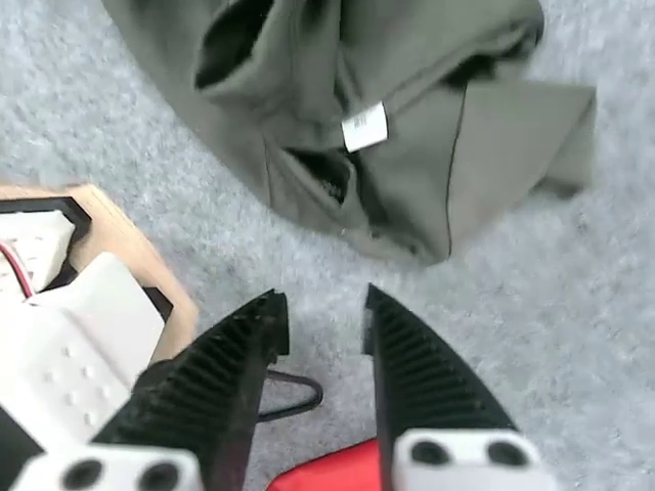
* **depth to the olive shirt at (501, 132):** 19cm.
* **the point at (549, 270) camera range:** 22cm.
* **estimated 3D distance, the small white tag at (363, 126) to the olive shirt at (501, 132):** 6cm.
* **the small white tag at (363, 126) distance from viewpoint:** 19cm.
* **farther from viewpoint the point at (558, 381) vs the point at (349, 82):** The point at (558, 381).
